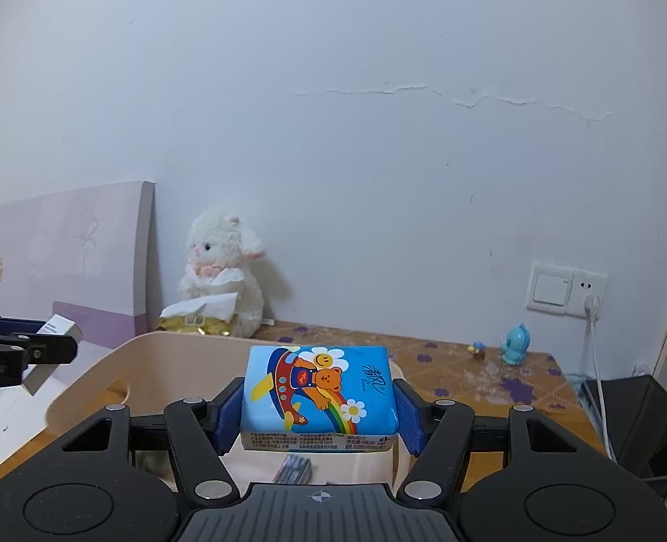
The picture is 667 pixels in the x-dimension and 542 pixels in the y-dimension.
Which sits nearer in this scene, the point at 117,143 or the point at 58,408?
the point at 58,408

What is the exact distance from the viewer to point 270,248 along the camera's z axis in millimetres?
681

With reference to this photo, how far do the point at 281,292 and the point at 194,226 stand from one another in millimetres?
215

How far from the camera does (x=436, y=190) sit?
0.589 m

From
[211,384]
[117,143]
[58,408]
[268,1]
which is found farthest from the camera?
[117,143]

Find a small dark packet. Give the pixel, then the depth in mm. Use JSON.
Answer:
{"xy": [293, 470], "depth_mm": 297}

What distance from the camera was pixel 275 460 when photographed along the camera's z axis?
336 mm

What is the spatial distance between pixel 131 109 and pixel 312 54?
44.1cm

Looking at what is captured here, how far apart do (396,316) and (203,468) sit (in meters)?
0.616

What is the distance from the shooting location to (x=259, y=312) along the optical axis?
65.0 centimetres

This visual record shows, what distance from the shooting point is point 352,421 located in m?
0.114

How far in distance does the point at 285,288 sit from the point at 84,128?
70.1 centimetres

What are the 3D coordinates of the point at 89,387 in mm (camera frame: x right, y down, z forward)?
(-236, 107, 270)

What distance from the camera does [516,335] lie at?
0.550 metres

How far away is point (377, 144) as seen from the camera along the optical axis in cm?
59.2

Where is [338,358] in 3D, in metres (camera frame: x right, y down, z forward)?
(0.002, 0.034, 0.134)

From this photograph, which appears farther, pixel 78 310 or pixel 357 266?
pixel 78 310

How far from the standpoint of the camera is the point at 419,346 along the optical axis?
0.626m
